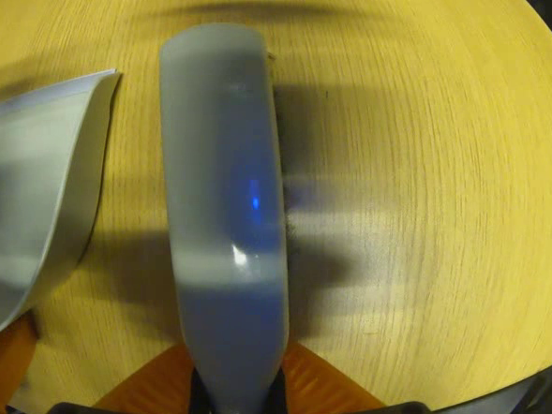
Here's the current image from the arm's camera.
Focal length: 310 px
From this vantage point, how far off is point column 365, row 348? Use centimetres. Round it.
13 cm
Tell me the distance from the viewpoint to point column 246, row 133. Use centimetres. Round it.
8 cm
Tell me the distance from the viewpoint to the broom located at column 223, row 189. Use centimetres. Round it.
8 cm
